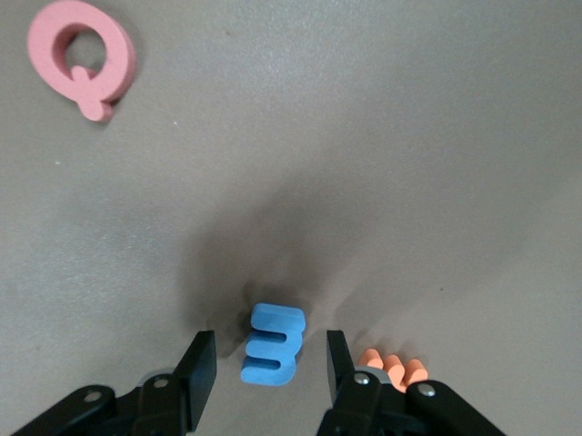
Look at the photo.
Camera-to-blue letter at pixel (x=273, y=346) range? 15.4 cm.
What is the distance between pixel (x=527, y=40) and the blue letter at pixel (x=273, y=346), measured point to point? 16.5 cm.
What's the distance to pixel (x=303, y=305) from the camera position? 16.1 cm.
